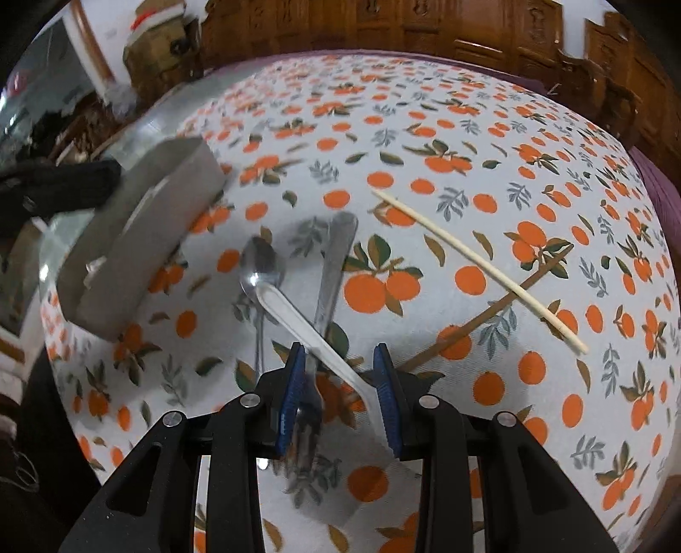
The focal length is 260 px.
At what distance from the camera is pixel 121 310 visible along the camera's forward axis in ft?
0.540

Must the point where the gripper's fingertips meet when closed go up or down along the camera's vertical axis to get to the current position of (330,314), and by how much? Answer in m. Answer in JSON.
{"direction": "up", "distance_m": 0.021}

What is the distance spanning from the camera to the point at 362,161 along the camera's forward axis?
0.703 ft

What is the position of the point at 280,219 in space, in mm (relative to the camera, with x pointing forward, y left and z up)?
(195, 45, 53)

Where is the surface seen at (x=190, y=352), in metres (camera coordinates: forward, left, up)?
(0.155, 0.101, -0.044)

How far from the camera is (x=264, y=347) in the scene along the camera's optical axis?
0.150 m

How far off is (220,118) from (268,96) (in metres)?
0.088

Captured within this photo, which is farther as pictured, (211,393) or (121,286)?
(121,286)

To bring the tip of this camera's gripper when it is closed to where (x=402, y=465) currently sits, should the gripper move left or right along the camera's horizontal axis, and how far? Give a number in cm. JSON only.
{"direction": "right", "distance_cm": 3.2}

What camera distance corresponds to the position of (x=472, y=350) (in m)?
0.131

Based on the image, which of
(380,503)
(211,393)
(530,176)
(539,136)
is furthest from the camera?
(539,136)

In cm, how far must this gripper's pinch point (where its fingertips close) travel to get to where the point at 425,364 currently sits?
4.6

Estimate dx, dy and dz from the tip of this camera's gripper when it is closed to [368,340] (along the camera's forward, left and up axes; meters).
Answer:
(0.014, -0.015, 0.007)

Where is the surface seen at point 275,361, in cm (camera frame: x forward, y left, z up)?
(14.5, 3.7, -4.3)

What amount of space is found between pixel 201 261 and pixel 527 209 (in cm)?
27.0

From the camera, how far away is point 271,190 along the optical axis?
0.214 meters

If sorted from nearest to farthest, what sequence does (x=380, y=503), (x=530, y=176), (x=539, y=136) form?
(x=380, y=503) → (x=530, y=176) → (x=539, y=136)

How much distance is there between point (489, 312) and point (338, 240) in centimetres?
10.9

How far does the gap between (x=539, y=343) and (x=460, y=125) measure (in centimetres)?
24.3

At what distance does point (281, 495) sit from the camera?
0.108 meters

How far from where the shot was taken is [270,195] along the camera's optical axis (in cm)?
21.1

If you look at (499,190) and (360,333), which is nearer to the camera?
(360,333)

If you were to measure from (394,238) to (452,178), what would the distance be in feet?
0.278

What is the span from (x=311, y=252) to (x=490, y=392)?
0.142 m

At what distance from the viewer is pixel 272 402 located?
0.260ft

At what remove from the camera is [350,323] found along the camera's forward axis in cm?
14.9

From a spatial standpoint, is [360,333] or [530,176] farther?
[530,176]
